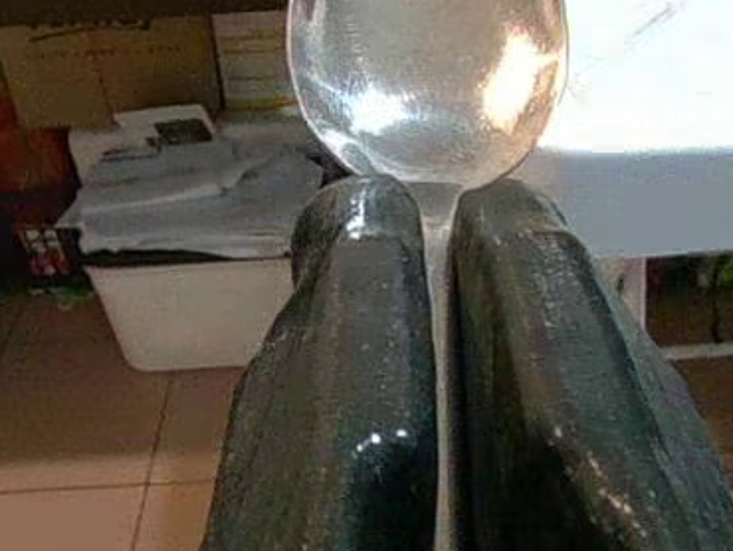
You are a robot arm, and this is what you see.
How much farther from the camera is point x=203, y=191 than point x=518, y=125?
A) 20.7 inches
B) 38.0 inches
B)
Tell me if point x=700, y=429 is farther away than point x=587, y=193.
A) Yes
B) No
B)
Is point x=179, y=464 less than 70 inches out from the lens?
A) No
B) Yes
B)
i need the depth for point x=159, y=425
A) 82.0 inches
B) 44.0 inches
B)
depth of point x=121, y=496
A) 112.5 inches
B) 67.5 inches
C) 187.4 inches
D) 40.5 inches
D)
I want to know how far point x=518, y=125 is from point x=121, y=496.
A) 40.1 inches
B) 72.3 inches
C) 22.3 inches
A)
